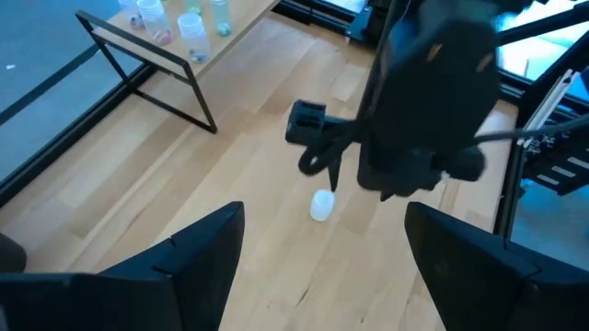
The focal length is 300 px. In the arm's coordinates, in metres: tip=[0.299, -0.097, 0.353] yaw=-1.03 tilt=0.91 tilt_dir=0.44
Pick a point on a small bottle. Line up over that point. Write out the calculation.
Small bottle: pixel (219, 17)
Where the gripper would land: (274, 317)
Gap right in the picture ≈ -0.109 m
Gap up in the picture ≈ 0.396 m
Picture right, in the arm's axes = (cos(yaw), sin(yaw)) = (cos(-1.03), sin(-1.03)) = (0.515, -0.857)
Picture up, in the arm's axes = (-sin(yaw), cos(yaw)) = (0.857, 0.515)
Move = gap right * picture right + gap up * picture up = -0.109 * (0.515, -0.857) + 0.396 * (0.857, 0.515) = (0.283, 0.297) m
Goal = tip + move = (0.299, -0.097) + (0.283, 0.297) = (0.582, 0.200) m
Length of the move = sqrt(0.283^2 + 0.297^2) = 0.410 m
Lined up to begin with (within 0.02 m)? 0.410 >= 0.02, so no
